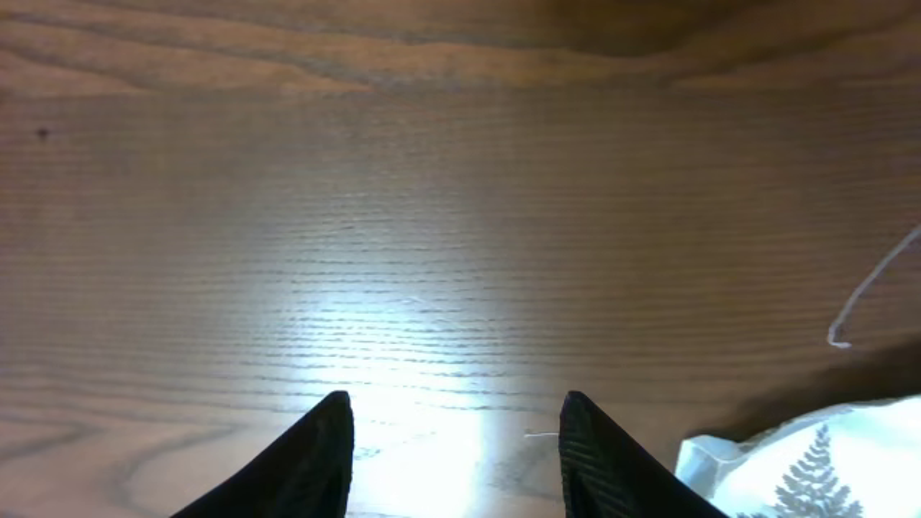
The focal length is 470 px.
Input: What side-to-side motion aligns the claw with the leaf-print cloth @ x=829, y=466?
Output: 19.3cm right
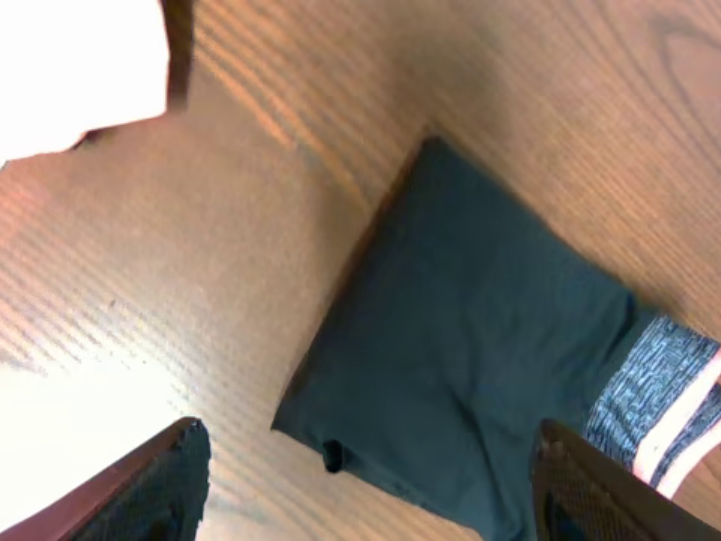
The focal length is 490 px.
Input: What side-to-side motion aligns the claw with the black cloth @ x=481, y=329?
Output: 7.7cm right
